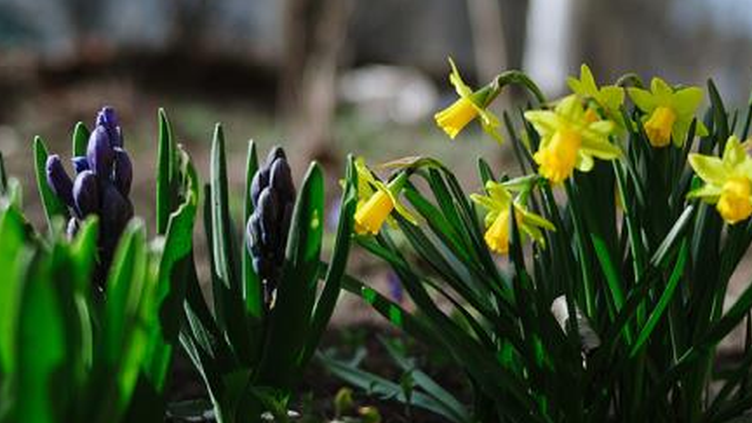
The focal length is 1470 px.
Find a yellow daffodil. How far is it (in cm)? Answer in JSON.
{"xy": [570, 138], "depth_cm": 75.2}
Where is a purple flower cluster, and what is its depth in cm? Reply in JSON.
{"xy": [98, 185], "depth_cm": 78.7}
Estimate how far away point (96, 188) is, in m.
0.785
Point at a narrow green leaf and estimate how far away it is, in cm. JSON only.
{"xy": [244, 255], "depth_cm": 82.6}
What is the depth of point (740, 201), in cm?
74.4
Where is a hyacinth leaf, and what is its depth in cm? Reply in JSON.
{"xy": [225, 253], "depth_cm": 82.2}
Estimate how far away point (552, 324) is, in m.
0.799
